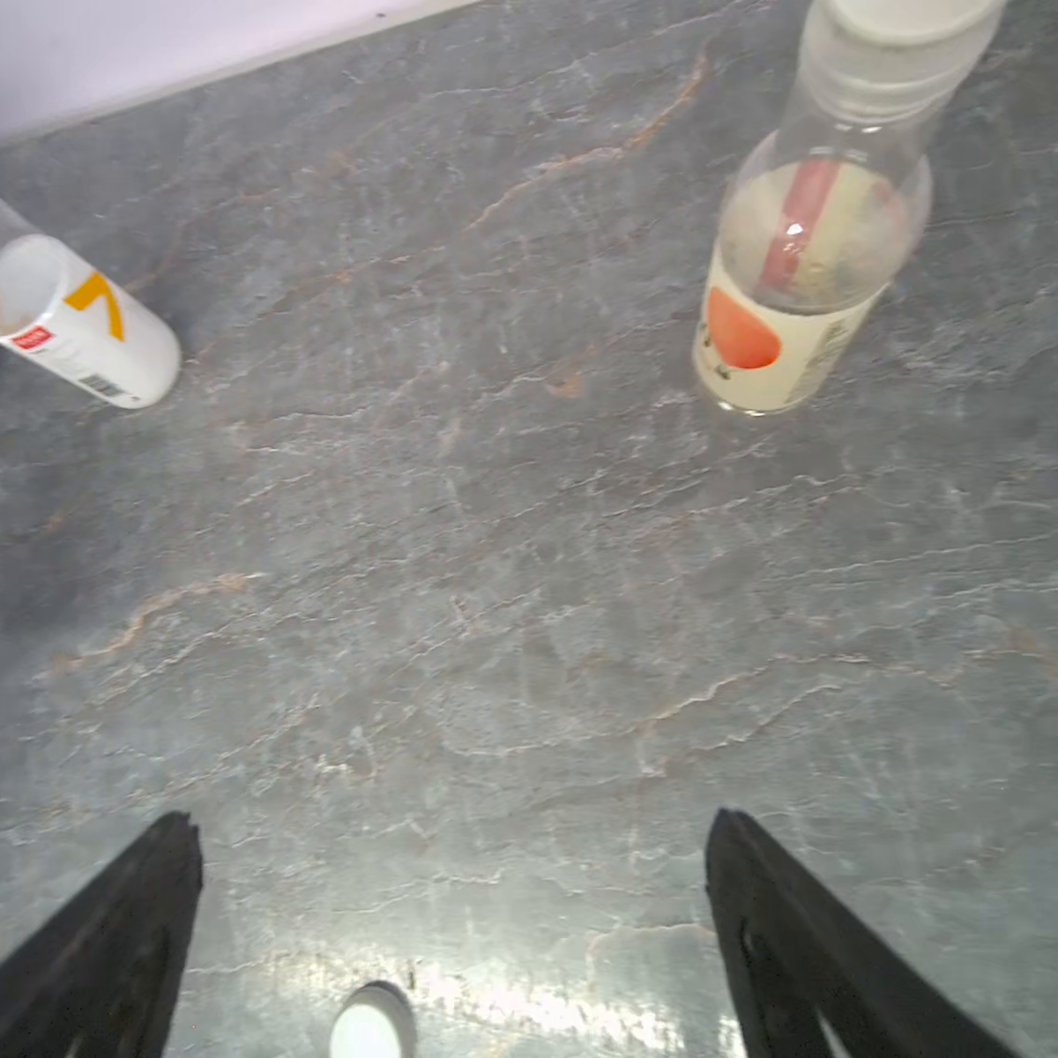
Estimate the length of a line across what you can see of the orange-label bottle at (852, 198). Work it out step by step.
Real size ≈ 6.1 cm
Endpoints: (750, 154), (924, 229)
Apparent size = √((924 - 750)² + (229 - 154)²) = 189 px
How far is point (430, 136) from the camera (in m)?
0.426
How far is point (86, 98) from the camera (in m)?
0.550
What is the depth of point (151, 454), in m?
0.429
